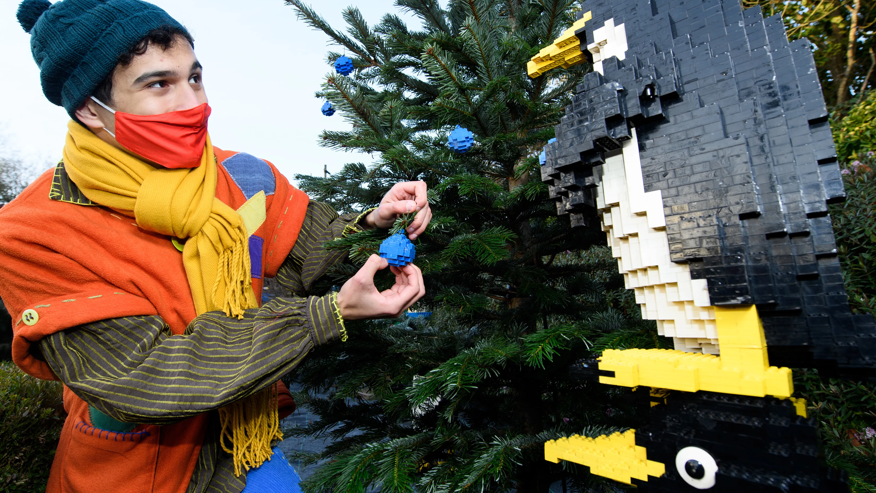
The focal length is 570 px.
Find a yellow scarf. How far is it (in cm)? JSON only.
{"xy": [200, 253], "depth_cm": 86.6}
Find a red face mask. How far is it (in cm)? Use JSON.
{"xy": [163, 135], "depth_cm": 86.5}
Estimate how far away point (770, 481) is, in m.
0.603
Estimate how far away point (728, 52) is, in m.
0.685
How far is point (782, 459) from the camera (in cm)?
60.1
